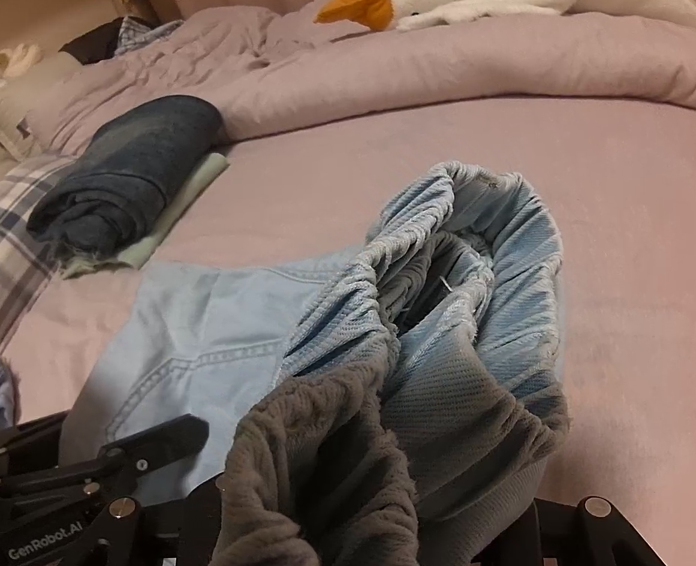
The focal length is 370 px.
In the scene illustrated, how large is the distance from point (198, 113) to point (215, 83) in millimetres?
133

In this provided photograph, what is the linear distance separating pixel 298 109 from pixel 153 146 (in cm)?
16.5

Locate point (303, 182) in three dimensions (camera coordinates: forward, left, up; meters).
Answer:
(0.312, 0.039, 0.087)

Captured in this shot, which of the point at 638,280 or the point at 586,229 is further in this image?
the point at 586,229

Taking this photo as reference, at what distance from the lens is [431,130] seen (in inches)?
11.95

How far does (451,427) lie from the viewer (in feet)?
0.231

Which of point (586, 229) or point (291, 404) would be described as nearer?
point (291, 404)

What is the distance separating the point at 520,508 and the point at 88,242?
0.396 meters

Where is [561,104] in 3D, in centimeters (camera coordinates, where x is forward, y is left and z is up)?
(27.5, -19.4, 17.2)

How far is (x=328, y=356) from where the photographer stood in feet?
0.252

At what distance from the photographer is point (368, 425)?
0.222ft

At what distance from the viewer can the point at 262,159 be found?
39.0 centimetres

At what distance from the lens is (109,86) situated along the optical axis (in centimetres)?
59.7

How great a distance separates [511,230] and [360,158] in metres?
0.229

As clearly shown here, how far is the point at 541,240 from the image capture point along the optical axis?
0.312 ft

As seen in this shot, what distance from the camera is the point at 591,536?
1.95 inches
